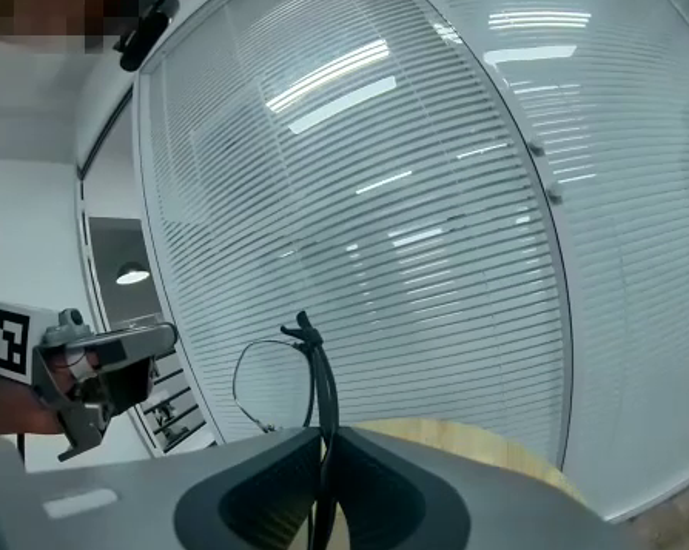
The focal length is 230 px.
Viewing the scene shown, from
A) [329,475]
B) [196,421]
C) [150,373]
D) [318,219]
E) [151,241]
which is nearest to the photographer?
[329,475]

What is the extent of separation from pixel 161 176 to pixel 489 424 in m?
1.31

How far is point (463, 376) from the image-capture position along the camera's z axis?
45.9 cm

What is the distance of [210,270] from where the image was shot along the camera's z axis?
0.67 metres

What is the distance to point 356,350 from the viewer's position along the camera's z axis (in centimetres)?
53.9

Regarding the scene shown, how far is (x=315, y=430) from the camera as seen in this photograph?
0.291ft

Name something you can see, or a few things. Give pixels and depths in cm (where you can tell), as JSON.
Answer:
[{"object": "glasses", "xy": [318, 387]}, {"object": "table", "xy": [490, 452], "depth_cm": 28.8}]

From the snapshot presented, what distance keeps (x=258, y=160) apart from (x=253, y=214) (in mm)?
154

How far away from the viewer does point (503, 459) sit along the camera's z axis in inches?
10.32

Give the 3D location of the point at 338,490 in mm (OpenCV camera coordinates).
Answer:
(-1, 102, 82)

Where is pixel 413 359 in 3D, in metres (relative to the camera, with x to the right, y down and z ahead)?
(0.160, 0.189, 0.495)

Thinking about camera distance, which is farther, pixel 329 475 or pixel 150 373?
pixel 150 373

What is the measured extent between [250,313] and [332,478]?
0.62 meters

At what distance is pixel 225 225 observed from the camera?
65.0cm

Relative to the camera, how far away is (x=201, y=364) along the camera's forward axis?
0.71 meters

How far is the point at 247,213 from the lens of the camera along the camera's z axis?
628mm

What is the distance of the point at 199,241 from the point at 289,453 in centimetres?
78.1

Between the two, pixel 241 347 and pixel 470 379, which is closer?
pixel 470 379
